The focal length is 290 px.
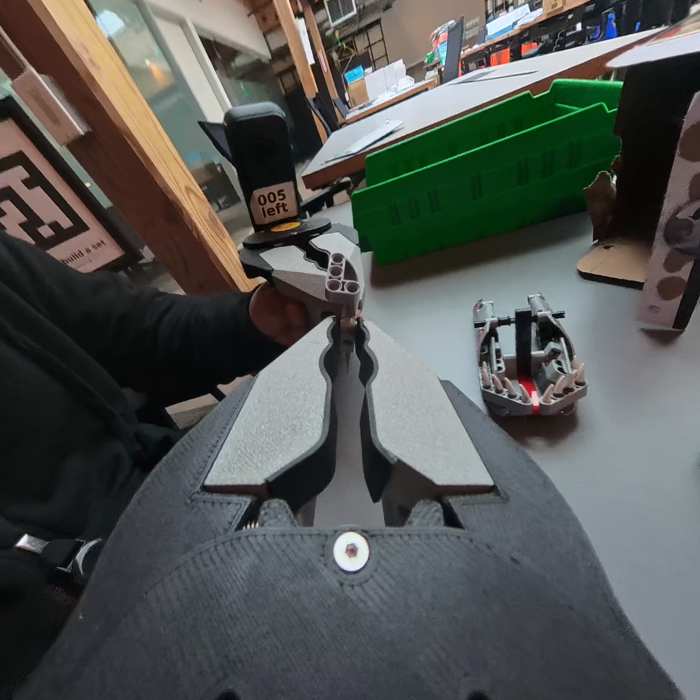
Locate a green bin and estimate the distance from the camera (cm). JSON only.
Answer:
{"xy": [492, 182], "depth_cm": 32.0}

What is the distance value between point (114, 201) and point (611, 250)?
3.551 feet

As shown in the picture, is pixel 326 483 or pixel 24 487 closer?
pixel 326 483

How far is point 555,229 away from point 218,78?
567.1cm

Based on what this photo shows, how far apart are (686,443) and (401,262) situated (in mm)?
317

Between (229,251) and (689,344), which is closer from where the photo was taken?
(689,344)

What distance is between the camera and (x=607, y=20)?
244.2 centimetres

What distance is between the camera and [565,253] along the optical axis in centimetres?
29.2

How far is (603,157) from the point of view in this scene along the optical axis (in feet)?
0.973

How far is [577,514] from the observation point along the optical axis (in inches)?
5.71

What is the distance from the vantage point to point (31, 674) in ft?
0.621

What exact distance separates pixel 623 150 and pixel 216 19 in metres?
6.677

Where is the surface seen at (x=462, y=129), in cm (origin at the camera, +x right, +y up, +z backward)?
(17.1, 33.7, -44.9)

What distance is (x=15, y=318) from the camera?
0.254 metres

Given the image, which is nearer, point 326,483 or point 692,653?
point 326,483

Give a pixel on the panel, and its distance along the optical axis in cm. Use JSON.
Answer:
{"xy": [341, 280], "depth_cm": 13.0}

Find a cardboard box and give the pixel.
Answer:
(662, 189)

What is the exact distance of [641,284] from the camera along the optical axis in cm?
23.3

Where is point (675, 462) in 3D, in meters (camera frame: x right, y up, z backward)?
(0.162, -0.056, -0.146)

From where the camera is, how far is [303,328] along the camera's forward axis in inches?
10.06
